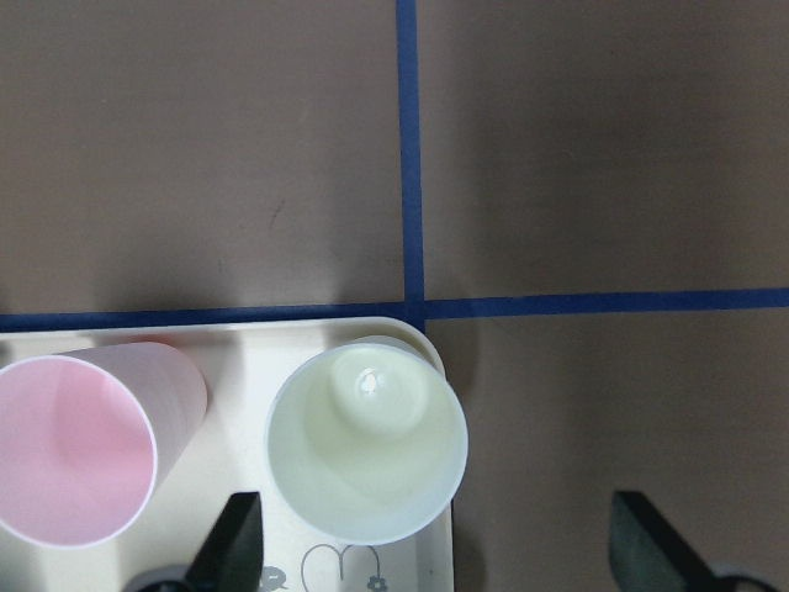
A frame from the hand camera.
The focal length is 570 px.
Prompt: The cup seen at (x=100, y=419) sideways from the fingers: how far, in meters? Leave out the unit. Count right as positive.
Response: -0.158

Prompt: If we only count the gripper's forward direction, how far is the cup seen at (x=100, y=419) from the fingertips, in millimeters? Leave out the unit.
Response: 116

